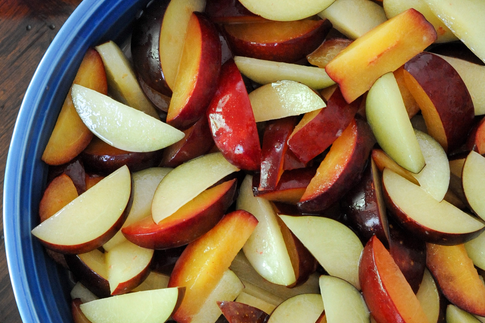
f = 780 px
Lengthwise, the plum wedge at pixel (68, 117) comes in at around 5 centimeters.
